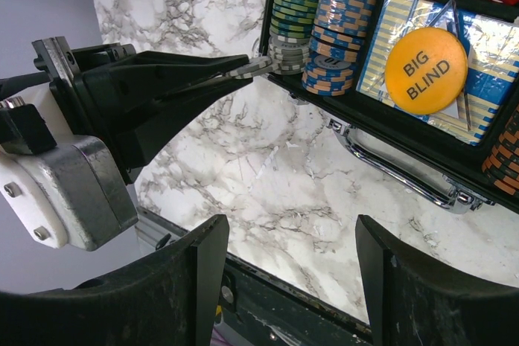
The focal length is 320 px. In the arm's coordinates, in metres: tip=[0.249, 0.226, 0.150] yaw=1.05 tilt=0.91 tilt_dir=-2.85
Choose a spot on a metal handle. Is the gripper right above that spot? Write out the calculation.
Metal handle: pixel (462, 200)
Spot straight below the gripper: (422, 166)
Gap right in the image ≈ 0.039 m
Gap up in the image ≈ -0.010 m
Image right, in the arm's axes = (cos(yaw), sin(yaw)) = (cos(1.05), sin(1.05)) = (0.498, 0.867)
Image up, in the arm's axes = (-sin(yaw), cos(yaw)) = (-0.867, 0.498)
Move = gap right * image right + gap up * image up = 0.039 * (0.498, 0.867) + (-0.010) * (-0.867, 0.498) = (0.028, 0.029) m
Target = tip + move = (0.249, 0.226) + (0.028, 0.029) = (0.277, 0.255) m
Length of the move = sqrt(0.028^2 + 0.029^2) = 0.040 m
Lined up (within 0.02 m)? 0.040 >= 0.02, so no
